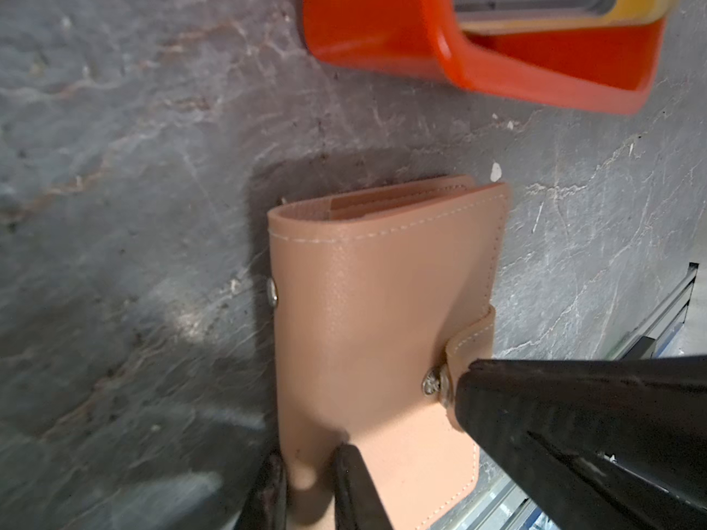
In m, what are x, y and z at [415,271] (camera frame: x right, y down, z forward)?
(0.014, 0.001, 0.089)

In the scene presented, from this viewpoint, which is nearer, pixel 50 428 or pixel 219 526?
pixel 50 428

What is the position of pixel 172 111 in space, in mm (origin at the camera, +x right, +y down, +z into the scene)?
(-33, -26, 63)

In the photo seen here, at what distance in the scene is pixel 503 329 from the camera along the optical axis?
0.574 feet

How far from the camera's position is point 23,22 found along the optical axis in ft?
0.15

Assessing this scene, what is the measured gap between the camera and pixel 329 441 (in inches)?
3.41

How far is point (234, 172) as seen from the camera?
73 millimetres

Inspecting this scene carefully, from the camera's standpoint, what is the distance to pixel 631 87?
4.07 inches

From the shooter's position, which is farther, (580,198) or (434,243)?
(580,198)

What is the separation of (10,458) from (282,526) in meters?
0.06

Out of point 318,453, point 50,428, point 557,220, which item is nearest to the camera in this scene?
point 50,428

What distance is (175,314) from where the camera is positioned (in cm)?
7.0

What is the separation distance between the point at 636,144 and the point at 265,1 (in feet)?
0.86

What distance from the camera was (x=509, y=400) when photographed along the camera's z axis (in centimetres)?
9.1

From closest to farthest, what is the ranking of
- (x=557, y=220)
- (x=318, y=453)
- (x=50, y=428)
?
(x=50, y=428)
(x=318, y=453)
(x=557, y=220)

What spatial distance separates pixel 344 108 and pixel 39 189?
0.06m

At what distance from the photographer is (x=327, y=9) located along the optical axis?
0.221 feet

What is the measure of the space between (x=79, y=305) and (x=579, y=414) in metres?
0.10

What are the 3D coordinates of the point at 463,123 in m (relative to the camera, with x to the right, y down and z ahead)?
(0.034, -0.043, 0.123)

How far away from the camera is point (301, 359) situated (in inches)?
3.07

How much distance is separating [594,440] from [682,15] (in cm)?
30.1

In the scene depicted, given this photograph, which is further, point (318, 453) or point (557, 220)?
point (557, 220)

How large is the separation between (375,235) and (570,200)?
160mm
